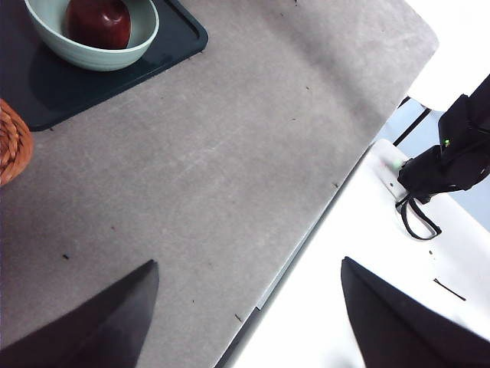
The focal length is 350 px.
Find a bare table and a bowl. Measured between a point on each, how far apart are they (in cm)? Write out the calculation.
Bare table: at (230, 153), depth ≈ 40.7 cm
Bowl: at (92, 46), depth ≈ 34.8 cm
Gap in the image plane ≈ 16.7 cm
Depth gap = 40.7 - 34.8 = 5.9 cm
Straight-line distance = sqrt(gap in the image plane^2 + depth gap^2) = sqrt(16.7^2 + 5.9^2) = 17.7 cm
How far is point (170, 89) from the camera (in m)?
0.409
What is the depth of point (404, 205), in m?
0.496
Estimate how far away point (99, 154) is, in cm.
33.7
